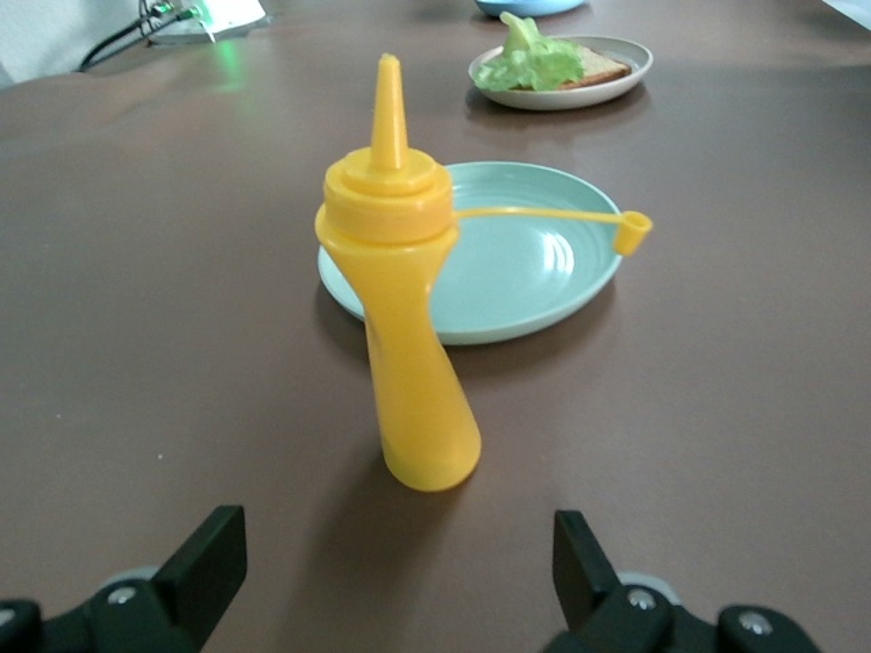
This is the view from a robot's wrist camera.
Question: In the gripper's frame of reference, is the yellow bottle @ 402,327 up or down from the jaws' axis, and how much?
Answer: 6 cm up

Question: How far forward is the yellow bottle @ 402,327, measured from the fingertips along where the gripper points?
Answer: about 1 cm

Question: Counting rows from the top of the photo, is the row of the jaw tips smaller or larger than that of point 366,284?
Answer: larger

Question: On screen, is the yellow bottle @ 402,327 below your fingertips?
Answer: no

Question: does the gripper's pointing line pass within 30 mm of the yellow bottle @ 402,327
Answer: no

